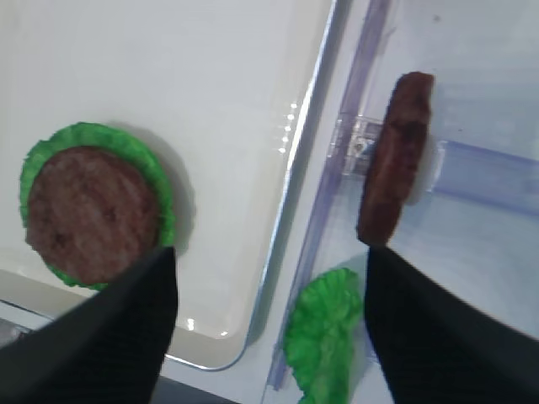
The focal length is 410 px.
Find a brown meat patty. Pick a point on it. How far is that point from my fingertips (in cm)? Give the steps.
Where the fingertips would meet: at (270, 273), depth ≈ 12.2 cm
Brown meat patty: at (94, 208), depth ≈ 26.7 cm
Forward = object depth − fingertip depth = 26.7 − 12.2 = 14.5 cm
Right of the fingertips ≈ -11.4 cm
Down from the fingertips ≈ -1.3 cm
Total distance = √(forward² + right² + down²) = √(14.5² + (-11.4)² + (-1.3)²) = 18.5 cm
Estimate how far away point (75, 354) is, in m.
0.07
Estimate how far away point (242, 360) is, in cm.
31.7
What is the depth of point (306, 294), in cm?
28.4
